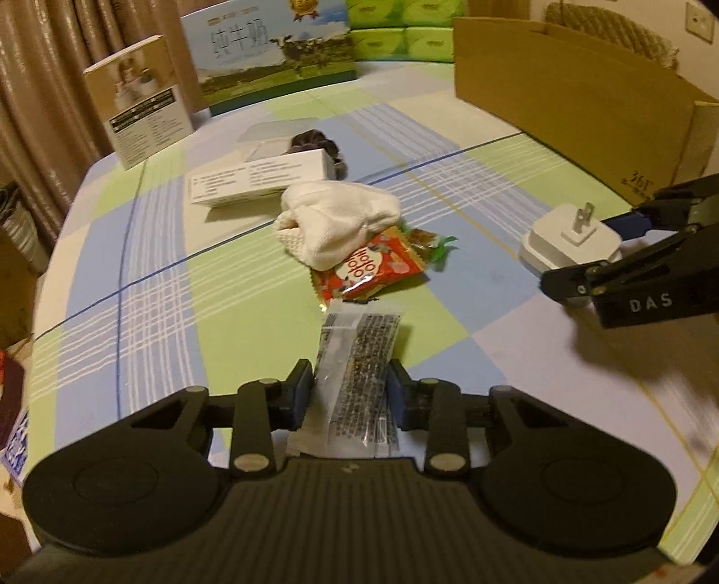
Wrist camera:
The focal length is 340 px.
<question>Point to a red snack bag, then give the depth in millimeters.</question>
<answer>[372, 272], 200 mm</answer>
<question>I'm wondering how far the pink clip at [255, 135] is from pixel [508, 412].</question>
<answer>not in this picture</answer>
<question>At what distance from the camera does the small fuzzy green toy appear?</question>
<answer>not found</answer>
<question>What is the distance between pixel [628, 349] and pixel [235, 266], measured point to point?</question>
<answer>279 mm</answer>
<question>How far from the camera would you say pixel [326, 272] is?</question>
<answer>207 mm</answer>
